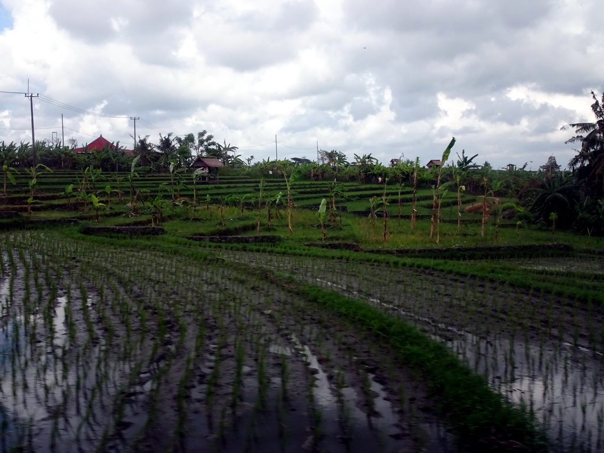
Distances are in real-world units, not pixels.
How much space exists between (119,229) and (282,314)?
965 cm

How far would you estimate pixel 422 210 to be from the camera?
2530cm

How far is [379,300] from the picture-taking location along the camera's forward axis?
755 cm

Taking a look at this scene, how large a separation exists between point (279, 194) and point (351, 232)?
2727 millimetres

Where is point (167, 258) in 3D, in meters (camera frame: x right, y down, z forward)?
(-2.87, 0.67, 10.87)

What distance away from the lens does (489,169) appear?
3559cm

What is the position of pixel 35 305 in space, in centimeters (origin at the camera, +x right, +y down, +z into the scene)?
(-340, 101, 650)

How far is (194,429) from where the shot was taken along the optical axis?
357 cm

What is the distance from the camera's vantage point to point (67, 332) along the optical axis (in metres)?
5.47

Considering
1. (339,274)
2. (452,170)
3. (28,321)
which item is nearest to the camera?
(28,321)

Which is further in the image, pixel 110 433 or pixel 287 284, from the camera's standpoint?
pixel 287 284

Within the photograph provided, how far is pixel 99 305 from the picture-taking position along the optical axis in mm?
6574

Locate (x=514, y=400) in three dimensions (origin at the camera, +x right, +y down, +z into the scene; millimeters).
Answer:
(1730, 1422, 4148)

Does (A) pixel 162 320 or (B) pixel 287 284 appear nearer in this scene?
(A) pixel 162 320

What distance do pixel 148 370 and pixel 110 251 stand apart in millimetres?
7480

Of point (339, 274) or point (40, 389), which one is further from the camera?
point (339, 274)

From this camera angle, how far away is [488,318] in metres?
6.69

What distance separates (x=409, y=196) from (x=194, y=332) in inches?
1028

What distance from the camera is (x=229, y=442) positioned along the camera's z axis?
3.43 meters

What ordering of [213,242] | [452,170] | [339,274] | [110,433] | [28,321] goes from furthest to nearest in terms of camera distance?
1. [452,170]
2. [213,242]
3. [339,274]
4. [28,321]
5. [110,433]

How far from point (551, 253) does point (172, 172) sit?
1436 centimetres

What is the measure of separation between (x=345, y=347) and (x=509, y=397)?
1.68m

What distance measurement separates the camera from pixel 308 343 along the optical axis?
5441mm
